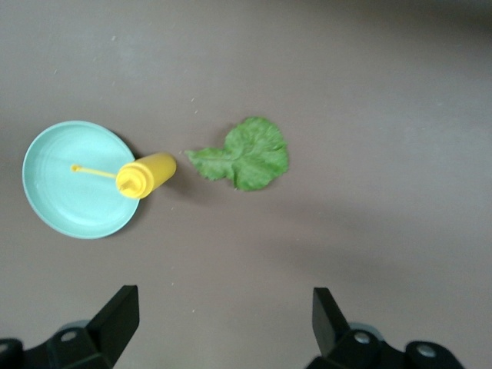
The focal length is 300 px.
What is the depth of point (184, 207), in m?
0.53
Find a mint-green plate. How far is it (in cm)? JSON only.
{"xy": [70, 200], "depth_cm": 52.3}
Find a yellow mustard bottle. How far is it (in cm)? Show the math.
Position in the image: (147, 174)
Opposite edges: (135, 160), (157, 188)
Span in pixels = sqrt((157 - 135)^2 + (188 - 160)^2) = 36 px
Actual span ≈ 4.7 cm
Distance = focal length * actual span / span in pixels = 300 * 4.7 / 36 = 39.2 cm
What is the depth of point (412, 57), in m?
0.48
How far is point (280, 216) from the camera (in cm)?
53.5
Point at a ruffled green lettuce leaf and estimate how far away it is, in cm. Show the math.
Position in the image: (246, 154)
Opposite edges: (208, 178), (283, 138)
Span in pixels = sqrt((283 - 208)^2 + (178 - 138)^2) = 85 px
Actual span ≈ 14.6 cm
Distance = focal length * actual span / span in pixels = 300 * 14.6 / 85 = 51.5 cm
